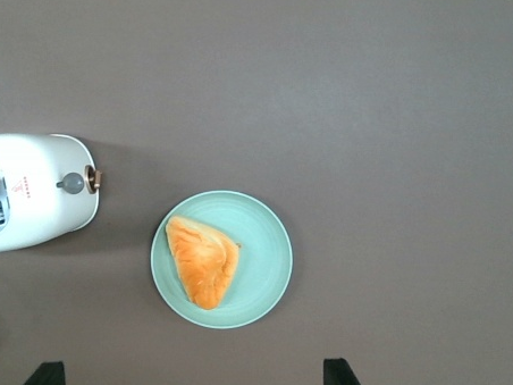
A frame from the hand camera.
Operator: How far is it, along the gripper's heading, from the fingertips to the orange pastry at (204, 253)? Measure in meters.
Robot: 0.428
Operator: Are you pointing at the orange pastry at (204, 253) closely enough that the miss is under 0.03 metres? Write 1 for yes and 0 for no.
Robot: 0
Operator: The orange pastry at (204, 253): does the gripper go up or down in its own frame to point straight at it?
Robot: down
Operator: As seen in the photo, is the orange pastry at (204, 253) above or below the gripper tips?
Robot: above
